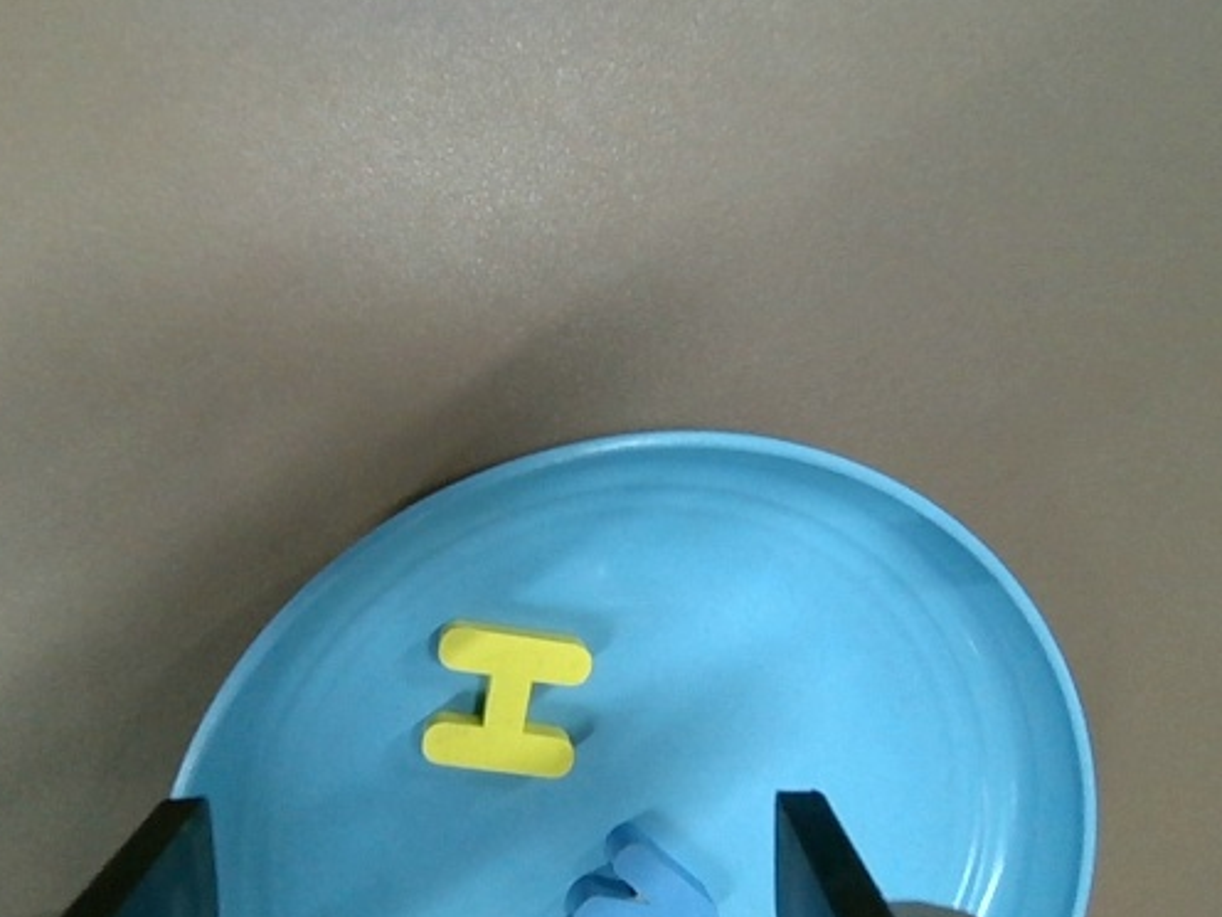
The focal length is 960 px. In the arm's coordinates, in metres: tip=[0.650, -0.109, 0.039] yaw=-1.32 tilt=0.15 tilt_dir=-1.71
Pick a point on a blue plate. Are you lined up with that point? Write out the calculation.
Blue plate: pixel (927, 605)
Spot straight below the gripper: (483, 726)
Error right in the picture: about 0.097 m
Error up in the picture: about 0.019 m
Picture right, in the arm's axes = (cos(yaw), sin(yaw)) = (cos(-1.32), sin(-1.32)) = (0.248, -0.969)
Picture up, in the arm's axes = (-sin(yaw), cos(yaw)) = (0.969, 0.248)
Move = error right * picture right + error up * picture up = 0.097 * (0.248, -0.969) + 0.019 * (0.969, 0.248) = (0.042, -0.089) m
Target = tip + move = (0.650, -0.109) + (0.042, -0.089) = (0.692, -0.198) m
Distance to move = sqrt(0.042^2 + (-0.089)^2) = 0.098 m
Lined up (within 0.02 m)? 0.098 >= 0.02, so no
